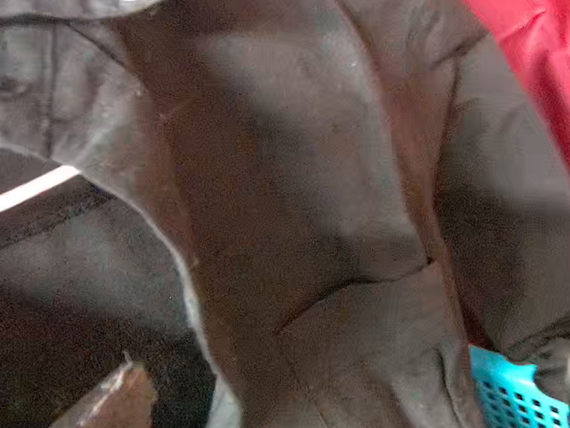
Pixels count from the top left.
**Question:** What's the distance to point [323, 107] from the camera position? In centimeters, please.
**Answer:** 19.1

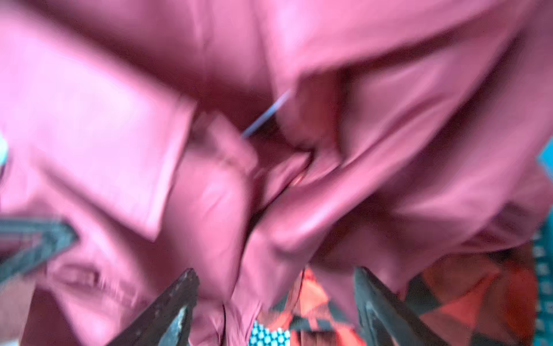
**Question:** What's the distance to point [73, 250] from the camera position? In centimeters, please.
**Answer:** 12.5

